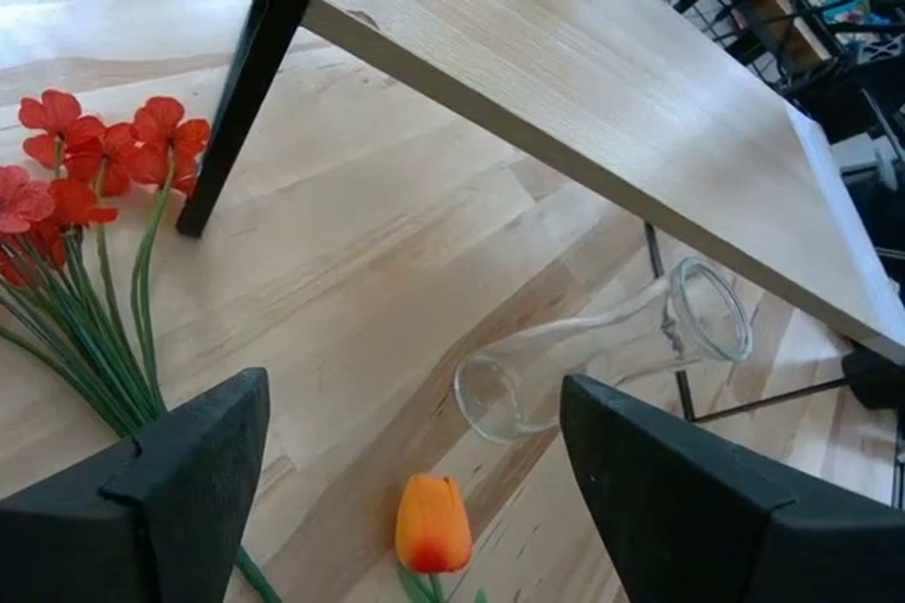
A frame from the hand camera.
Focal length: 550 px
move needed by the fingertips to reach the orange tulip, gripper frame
Right 1.6 cm, then down 12.2 cm, then forward 10.5 cm

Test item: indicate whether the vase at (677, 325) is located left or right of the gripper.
Right

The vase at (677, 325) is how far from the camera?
23.6 cm

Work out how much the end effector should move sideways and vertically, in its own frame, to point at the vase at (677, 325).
Right 12.2 cm, then down 3.4 cm

